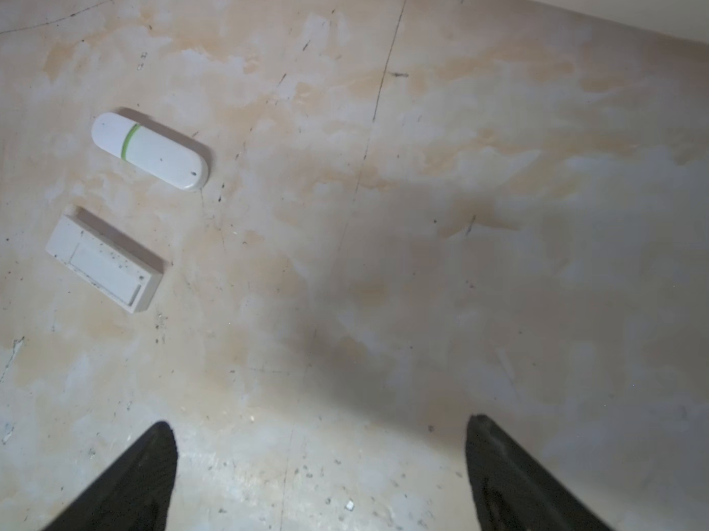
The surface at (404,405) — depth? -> 13.7 cm
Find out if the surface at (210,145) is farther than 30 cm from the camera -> No
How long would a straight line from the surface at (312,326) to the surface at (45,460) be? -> 13.9 cm
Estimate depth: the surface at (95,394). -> 14.8 cm
